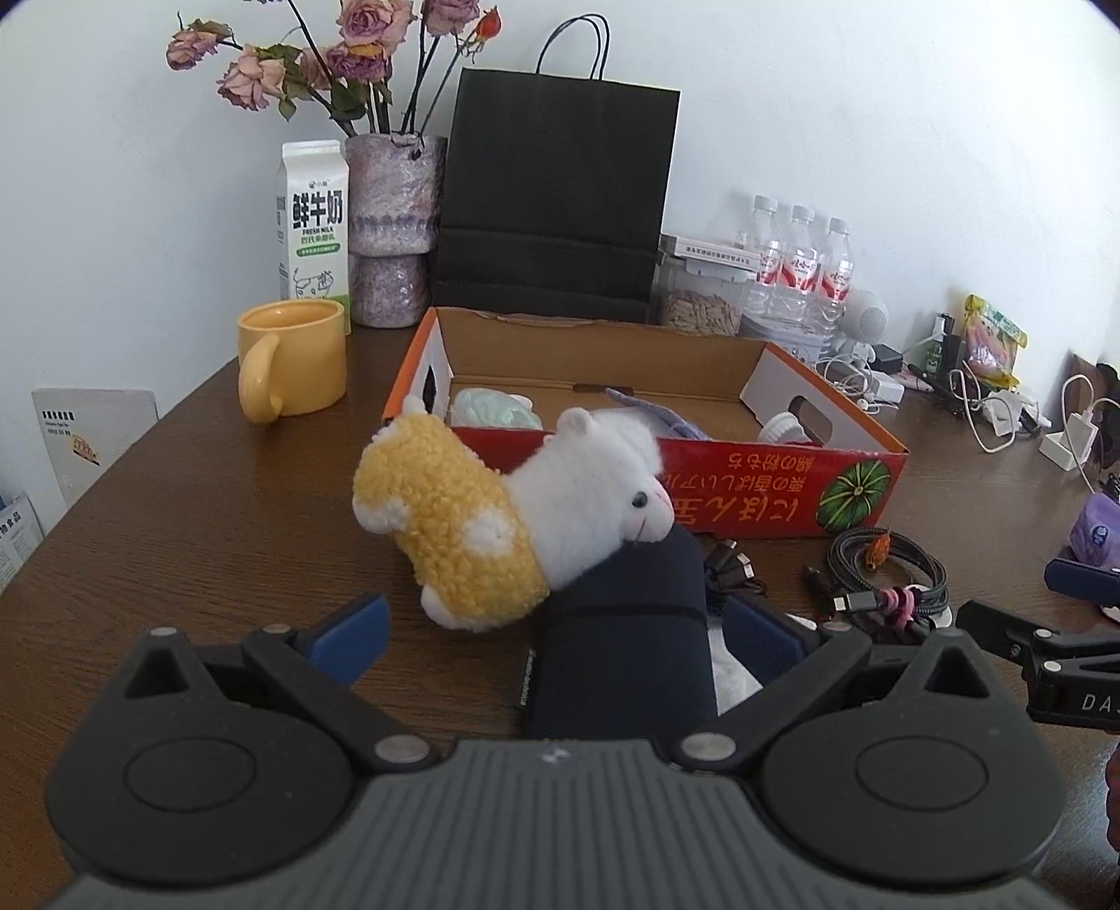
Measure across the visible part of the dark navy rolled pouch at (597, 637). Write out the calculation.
Physical size ~ 7.3 cm
Edge pixels: (531, 643), (708, 628)
Size in the image = sqrt((708 - 531)**2 + (643 - 628)**2) = 178 px
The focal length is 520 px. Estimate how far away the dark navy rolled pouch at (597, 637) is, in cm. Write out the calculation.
Depth = focal length * physical size / size in the image = 520 * 7.3 / 178 = 21.3 cm
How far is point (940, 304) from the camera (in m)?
0.705
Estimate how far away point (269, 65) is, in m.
0.344
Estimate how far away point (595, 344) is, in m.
0.469
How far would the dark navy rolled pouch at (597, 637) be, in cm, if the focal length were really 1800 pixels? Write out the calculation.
Depth = focal length * physical size / size in the image = 1800 * 7.3 / 178 = 73.8 cm
